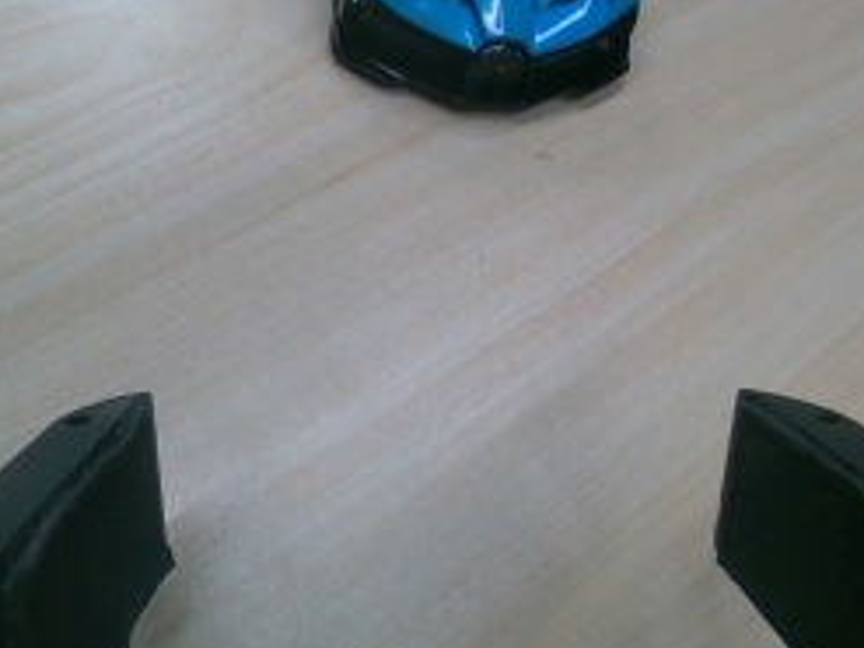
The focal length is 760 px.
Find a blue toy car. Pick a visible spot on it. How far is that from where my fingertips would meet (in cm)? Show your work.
Where the fingertips would meet: at (432, 439), depth ≈ 11.4 cm
Blue toy car: at (494, 36), depth ≈ 15.4 cm
Ahead = object depth − fingertip depth = 15.4 − 11.4 = 4.0 cm
Right of the fingertips ≈ 1.6 cm
Down from the fingertips ≈ -7.9 cm
Total distance = √(ahead² + right² + down²) = √(4.0² + 1.6² + (-7.9)²) = 9.0 cm
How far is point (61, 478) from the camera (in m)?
0.07
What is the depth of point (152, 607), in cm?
11.3
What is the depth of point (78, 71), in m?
0.16
